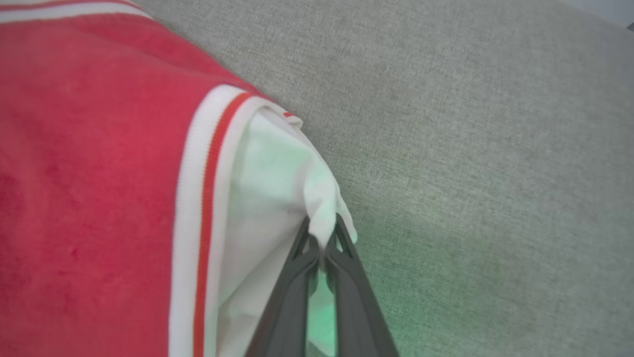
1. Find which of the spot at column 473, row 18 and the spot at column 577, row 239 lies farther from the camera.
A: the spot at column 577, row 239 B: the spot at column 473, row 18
B: the spot at column 473, row 18
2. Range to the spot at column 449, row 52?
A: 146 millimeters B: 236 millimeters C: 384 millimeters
A: 146 millimeters
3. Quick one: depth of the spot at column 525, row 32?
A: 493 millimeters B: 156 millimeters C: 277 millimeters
B: 156 millimeters
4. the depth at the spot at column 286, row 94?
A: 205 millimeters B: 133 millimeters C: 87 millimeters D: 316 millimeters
B: 133 millimeters
